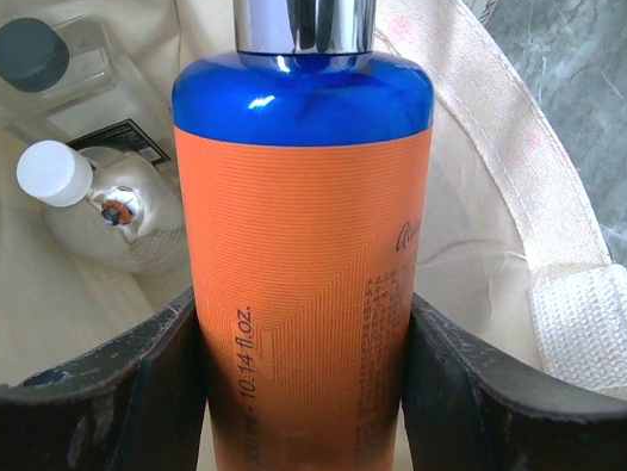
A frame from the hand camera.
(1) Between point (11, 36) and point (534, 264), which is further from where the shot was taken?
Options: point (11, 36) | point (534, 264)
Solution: point (11, 36)
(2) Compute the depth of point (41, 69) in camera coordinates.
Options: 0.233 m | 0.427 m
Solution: 0.233 m
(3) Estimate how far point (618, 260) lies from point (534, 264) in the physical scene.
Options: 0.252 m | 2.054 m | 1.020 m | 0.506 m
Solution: 0.252 m
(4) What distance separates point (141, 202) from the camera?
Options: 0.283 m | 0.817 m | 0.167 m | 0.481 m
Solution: 0.283 m
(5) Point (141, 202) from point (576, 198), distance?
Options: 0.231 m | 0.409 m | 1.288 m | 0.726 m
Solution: 0.231 m
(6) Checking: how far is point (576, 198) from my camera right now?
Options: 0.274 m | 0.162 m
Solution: 0.162 m
